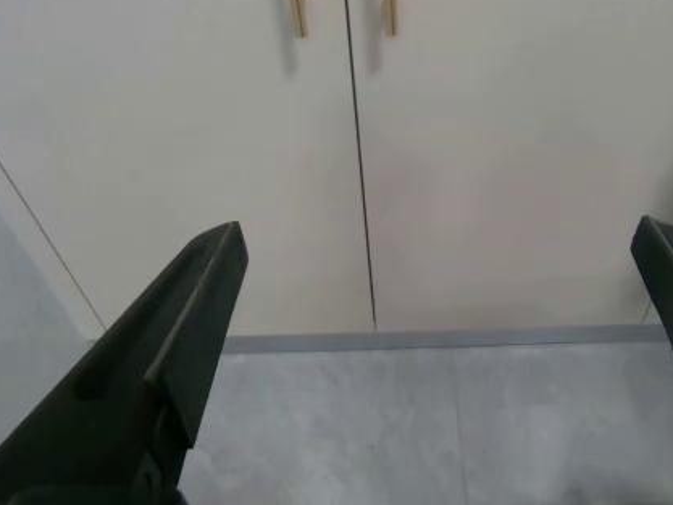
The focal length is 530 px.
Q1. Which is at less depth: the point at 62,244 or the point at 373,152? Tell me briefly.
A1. The point at 373,152 is the nearer one.

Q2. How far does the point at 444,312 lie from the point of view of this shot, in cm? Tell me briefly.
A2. I'd estimate 76.7cm.

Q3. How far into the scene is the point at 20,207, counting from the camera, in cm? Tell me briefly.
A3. Its depth is about 66.3cm.

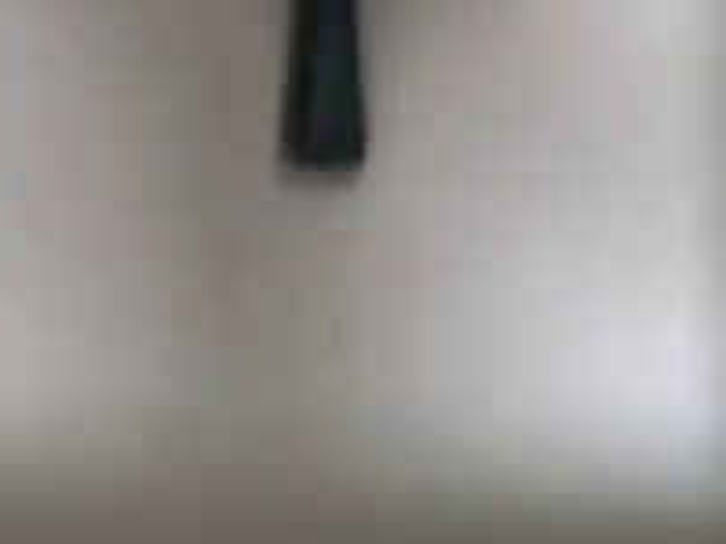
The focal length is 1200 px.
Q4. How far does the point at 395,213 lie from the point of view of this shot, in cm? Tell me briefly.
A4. I'd estimate 31.2cm.

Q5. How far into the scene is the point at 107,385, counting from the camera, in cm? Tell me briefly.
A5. Its depth is about 31.2cm.

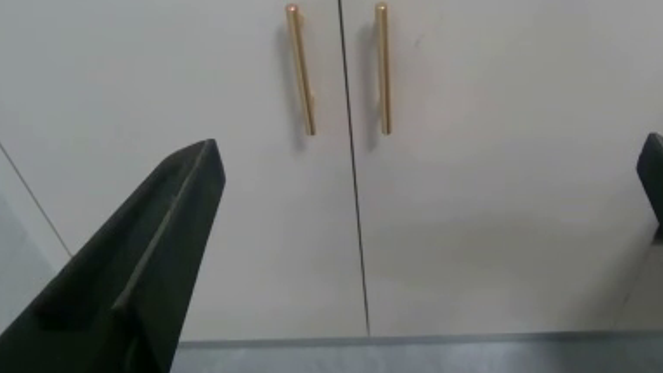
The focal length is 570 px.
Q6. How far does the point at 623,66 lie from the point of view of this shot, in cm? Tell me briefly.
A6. I'd estimate 55.8cm.

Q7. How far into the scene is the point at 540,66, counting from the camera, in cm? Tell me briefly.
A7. Its depth is about 56.3cm.

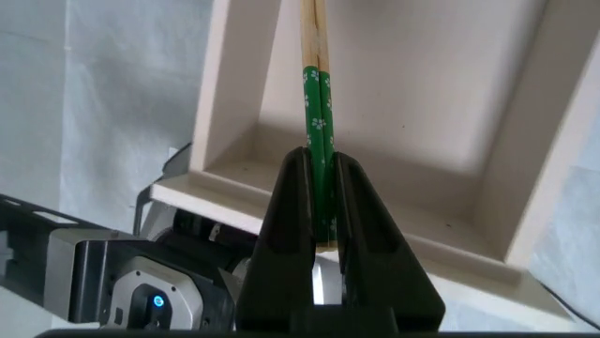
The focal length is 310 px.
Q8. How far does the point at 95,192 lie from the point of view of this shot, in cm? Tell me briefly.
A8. I'd estimate 113.7cm.

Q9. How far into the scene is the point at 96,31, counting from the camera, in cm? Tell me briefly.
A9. Its depth is about 98.5cm.

